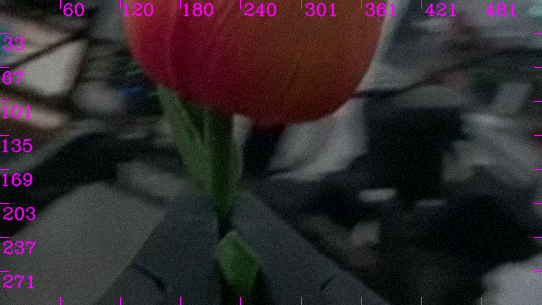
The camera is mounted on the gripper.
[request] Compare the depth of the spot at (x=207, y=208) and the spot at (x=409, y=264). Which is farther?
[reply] The spot at (x=409, y=264).
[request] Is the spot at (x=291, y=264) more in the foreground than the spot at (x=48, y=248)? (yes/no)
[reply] Yes.
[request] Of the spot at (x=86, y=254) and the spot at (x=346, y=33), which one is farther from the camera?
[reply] The spot at (x=86, y=254).
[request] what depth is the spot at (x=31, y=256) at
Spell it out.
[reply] Two hundred forty centimetres.
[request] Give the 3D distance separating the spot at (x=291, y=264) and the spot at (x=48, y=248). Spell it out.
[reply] Two hundred sixty-two centimetres.
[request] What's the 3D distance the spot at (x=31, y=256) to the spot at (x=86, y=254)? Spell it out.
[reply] Twenty-five centimetres.
